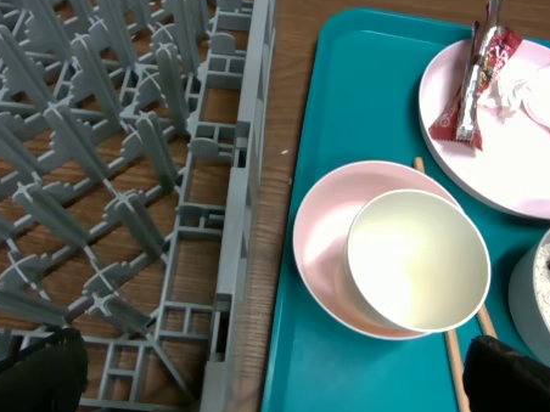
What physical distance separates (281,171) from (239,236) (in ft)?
0.46

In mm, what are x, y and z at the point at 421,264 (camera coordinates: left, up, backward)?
(-82, -33, -221)

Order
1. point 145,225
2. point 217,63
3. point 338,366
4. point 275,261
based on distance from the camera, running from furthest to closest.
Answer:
1. point 217,63
2. point 275,261
3. point 338,366
4. point 145,225

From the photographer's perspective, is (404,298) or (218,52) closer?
(404,298)

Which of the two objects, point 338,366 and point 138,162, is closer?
point 338,366

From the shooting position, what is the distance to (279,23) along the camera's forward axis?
1.273 ft

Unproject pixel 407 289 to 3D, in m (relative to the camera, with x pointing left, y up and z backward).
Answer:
(-0.072, -0.046, -0.213)

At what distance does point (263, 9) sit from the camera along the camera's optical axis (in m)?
0.25

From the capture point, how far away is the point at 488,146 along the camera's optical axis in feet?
1.11

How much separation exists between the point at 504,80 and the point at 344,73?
144mm

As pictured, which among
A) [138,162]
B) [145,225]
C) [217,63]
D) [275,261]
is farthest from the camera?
[217,63]

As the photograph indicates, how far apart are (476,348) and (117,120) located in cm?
29.3

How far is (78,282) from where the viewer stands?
0.27 metres

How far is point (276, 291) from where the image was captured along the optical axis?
282 millimetres

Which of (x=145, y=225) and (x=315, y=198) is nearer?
(x=145, y=225)

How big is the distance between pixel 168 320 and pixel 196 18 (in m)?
0.26

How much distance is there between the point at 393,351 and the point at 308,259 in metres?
0.09

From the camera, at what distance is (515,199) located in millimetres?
318

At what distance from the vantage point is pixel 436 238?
0.22m

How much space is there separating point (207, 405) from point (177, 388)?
9.8 cm

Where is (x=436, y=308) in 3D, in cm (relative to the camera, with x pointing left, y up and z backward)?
(-8.4, -5.4, -20.5)

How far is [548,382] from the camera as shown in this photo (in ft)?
0.23

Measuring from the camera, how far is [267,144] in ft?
1.09
